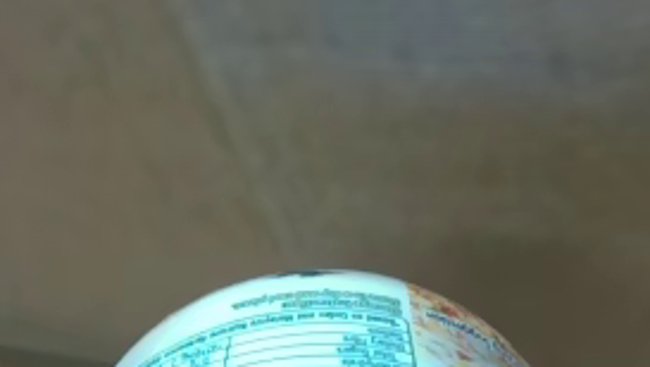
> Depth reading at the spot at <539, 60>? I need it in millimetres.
About 141 mm from the camera.
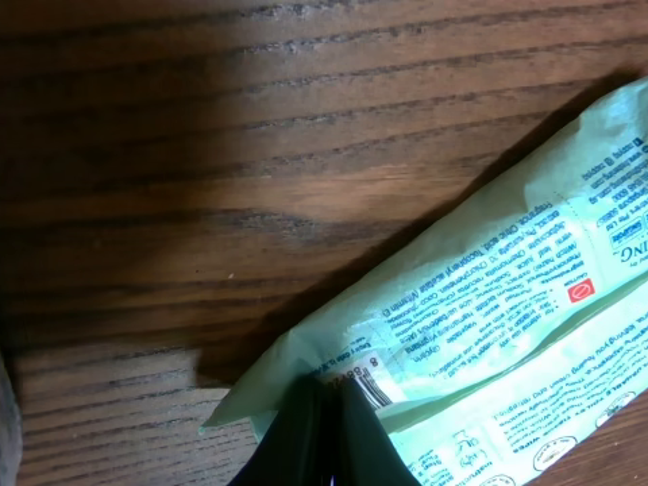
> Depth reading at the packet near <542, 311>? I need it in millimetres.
About 92 mm from the camera.
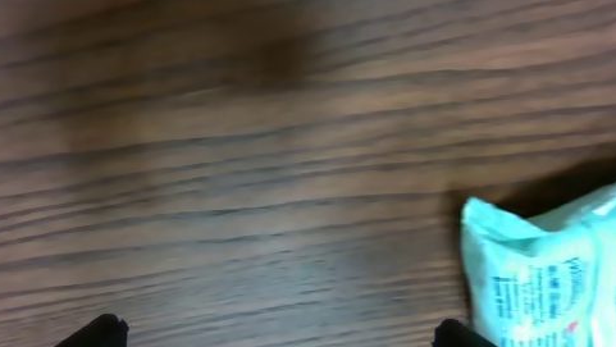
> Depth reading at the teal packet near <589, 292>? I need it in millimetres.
About 121 mm from the camera.
